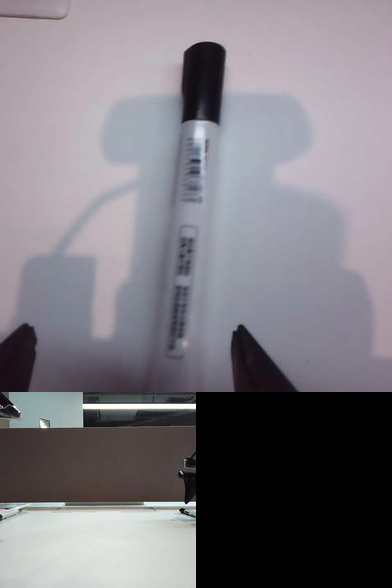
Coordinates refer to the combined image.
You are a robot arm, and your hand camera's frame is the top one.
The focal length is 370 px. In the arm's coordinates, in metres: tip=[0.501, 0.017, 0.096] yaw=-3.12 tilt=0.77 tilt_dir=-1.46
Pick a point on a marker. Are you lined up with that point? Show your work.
Marker: at (193, 205)
Going straight down, the gripper lands at: (154, 321)
Gap right in the picture ≈ 0.015 m
Gap up in the picture ≈ 0.041 m
Picture right, in the arm's axes = (cos(yaw), sin(yaw)) = (cos(-3.12), sin(-3.12)) = (-1.000, -0.022)
Picture up, in the arm's axes = (-sin(yaw), cos(yaw)) = (0.022, -1.000)
Move = gap right × picture right + gap up × picture up = 0.015 × (-1.000, -0.022) + 0.041 × (0.022, -1.000) = (-0.014, -0.041) m
Target = tip + move = (0.501, 0.017) + (-0.014, -0.041) = (0.487, -0.024) m
Distance to move = √((-0.014)² + (-0.041)²) = 0.043 m
Lined up (within 0.02 m)? 0.043 ≥ 0.02, so no
